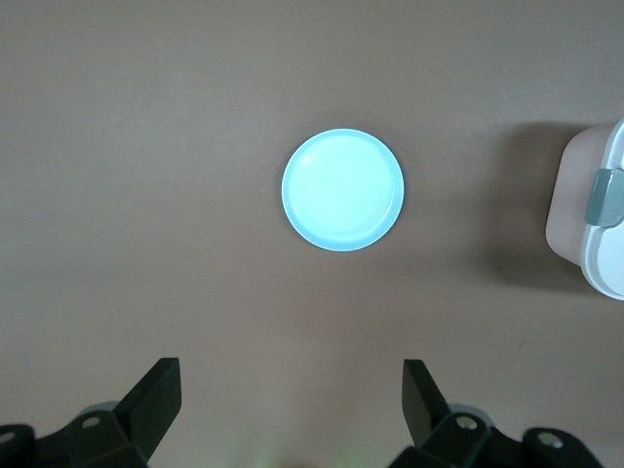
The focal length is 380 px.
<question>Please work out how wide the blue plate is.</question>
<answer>My estimate is 18.5 cm.</answer>
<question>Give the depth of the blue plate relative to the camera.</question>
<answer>Looks like 58.8 cm.</answer>
